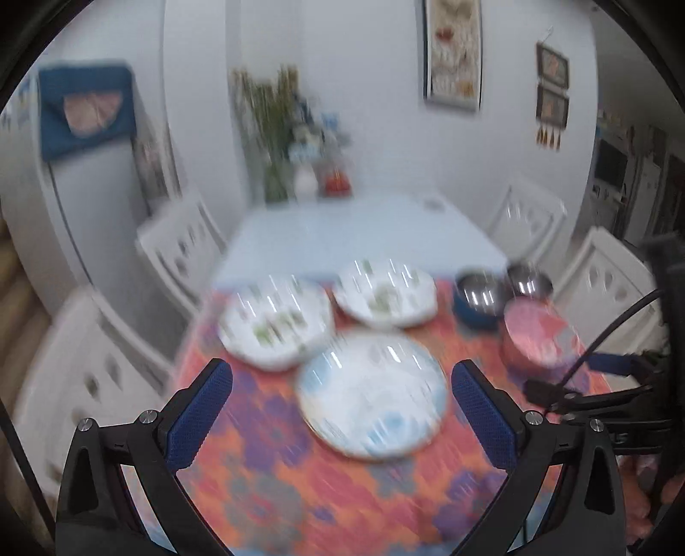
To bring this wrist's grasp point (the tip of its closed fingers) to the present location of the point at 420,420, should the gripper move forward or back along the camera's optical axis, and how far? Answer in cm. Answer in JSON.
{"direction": "forward", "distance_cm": 17.3}

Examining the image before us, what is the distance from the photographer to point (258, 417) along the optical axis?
31.4 centimetres

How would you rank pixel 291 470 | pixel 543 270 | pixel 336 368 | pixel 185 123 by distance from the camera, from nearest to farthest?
pixel 291 470 < pixel 336 368 < pixel 185 123 < pixel 543 270

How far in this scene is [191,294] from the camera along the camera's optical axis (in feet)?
1.893

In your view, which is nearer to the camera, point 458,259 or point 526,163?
point 458,259

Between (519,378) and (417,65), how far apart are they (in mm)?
1067

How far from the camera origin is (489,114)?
82.1cm

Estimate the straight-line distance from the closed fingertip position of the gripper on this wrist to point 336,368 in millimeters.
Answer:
260

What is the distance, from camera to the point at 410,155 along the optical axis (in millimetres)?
955

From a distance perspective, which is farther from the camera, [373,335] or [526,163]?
[526,163]

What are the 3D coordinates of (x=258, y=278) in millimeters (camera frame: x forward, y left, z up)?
(580, 184, 17)

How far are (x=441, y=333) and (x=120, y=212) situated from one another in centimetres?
118.5

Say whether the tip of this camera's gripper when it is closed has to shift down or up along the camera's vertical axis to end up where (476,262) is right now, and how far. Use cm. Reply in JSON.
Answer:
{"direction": "up", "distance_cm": 9.7}

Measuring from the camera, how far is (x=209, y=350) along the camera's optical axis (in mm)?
399

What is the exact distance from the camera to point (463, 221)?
2.879ft

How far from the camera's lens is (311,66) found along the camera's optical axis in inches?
27.94

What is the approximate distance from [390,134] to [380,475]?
3.462 ft

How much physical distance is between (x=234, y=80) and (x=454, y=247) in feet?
2.932

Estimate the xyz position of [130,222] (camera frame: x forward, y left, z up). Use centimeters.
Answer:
(83.9, 89.3, 26.9)

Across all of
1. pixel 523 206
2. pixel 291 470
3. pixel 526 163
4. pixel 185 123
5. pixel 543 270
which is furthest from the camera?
pixel 526 163

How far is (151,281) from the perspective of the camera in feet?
3.356

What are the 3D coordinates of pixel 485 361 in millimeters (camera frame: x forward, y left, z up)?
(387, -248, -129)

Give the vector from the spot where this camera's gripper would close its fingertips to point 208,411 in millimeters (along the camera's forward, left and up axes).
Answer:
(-45, 51, -14)

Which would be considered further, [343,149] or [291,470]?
[343,149]

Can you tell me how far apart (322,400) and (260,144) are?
88.7 cm

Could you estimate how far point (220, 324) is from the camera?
1.465 ft

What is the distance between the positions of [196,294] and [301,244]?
30.8 centimetres
